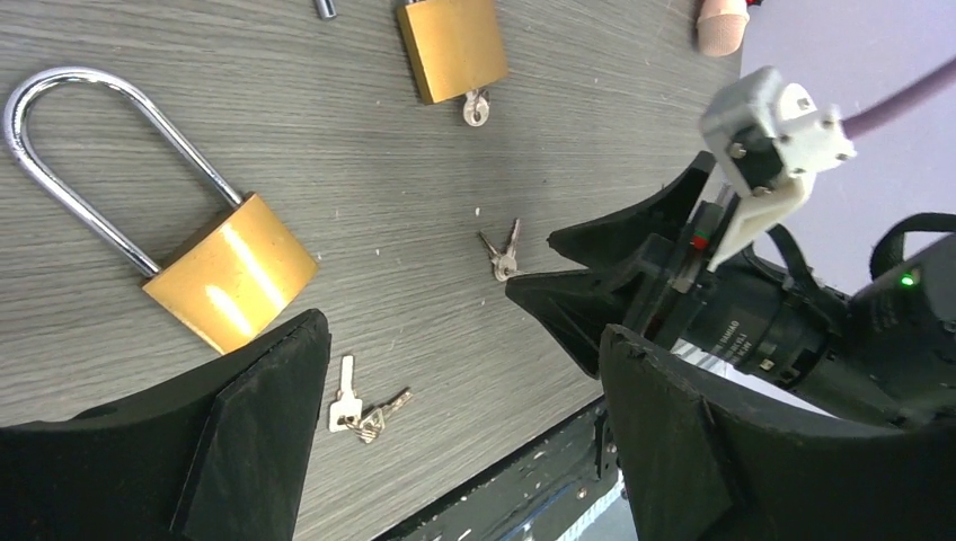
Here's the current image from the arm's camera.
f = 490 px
Query: If a loop walks image rows from top to bottom, which of the key seen at (346, 406) or the brass padlock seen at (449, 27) does it hit last?
(A) the key
(B) the brass padlock
Result: (A) the key
Query: Suppose the picture is drawn on a screen starting at its bottom row. Which shows up first, the key seen at (346, 406) or the brass padlock?
(A) the brass padlock
(B) the key
Result: (B) the key
Query: Suppose the gripper grabbed at its current spot and missed the key seen at (346, 406); from the camera's view, was the miss to the left or right of the key seen at (346, 406)?
(A) left
(B) right
Result: (B) right
